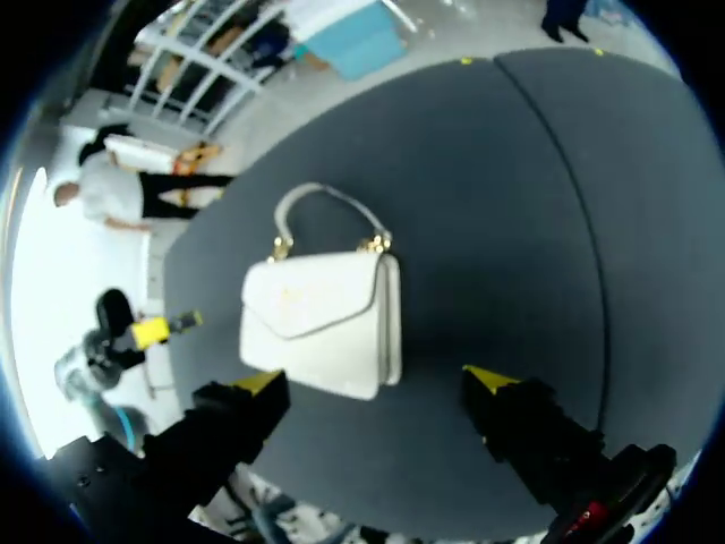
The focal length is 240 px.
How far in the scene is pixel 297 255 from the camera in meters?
0.320

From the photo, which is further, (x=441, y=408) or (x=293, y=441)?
(x=293, y=441)

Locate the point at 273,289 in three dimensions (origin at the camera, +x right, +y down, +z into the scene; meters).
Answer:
(-0.115, 0.008, 0.258)

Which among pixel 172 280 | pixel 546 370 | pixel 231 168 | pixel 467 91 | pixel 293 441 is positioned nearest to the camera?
pixel 546 370

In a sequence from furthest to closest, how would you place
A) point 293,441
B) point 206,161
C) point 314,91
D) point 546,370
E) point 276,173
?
point 206,161 → point 314,91 → point 276,173 → point 293,441 → point 546,370

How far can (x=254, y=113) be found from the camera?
6.211 ft

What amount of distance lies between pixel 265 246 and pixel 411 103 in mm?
303

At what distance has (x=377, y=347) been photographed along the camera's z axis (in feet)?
0.640

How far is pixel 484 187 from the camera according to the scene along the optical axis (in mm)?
212

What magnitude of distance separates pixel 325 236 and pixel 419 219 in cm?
12.2

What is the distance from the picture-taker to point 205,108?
2.209 m

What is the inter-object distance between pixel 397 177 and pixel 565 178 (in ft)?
0.622

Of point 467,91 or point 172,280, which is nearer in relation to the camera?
point 467,91

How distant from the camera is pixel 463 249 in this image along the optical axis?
22.0cm

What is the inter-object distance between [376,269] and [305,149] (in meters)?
0.263

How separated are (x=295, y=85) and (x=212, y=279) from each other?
225.4 cm

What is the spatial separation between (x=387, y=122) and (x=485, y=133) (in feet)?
0.416

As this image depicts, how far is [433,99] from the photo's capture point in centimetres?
23.8

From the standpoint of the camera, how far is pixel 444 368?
222 mm

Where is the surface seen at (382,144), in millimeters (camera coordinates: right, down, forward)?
(10, -173, 268)

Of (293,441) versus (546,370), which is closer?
(546,370)

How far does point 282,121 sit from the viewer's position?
5.340 ft

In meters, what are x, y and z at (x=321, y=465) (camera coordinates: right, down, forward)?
(-0.082, 0.281, 0.287)
